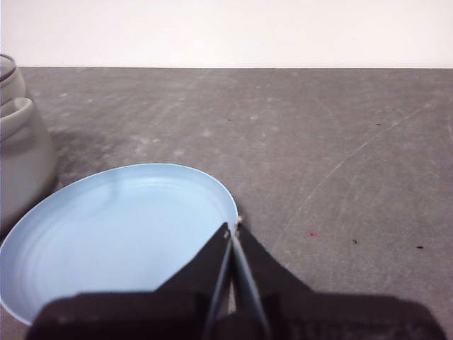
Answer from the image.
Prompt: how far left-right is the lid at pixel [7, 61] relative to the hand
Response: 22.8 centimetres left.

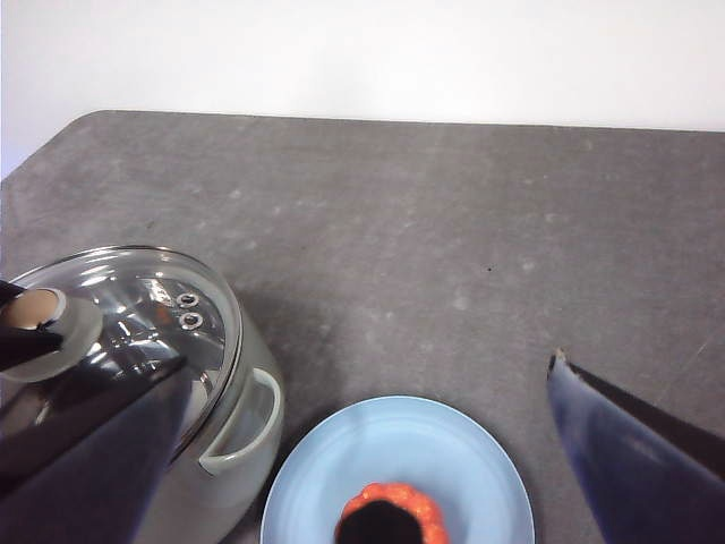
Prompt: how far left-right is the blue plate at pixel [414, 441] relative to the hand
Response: 3.7 centimetres right.

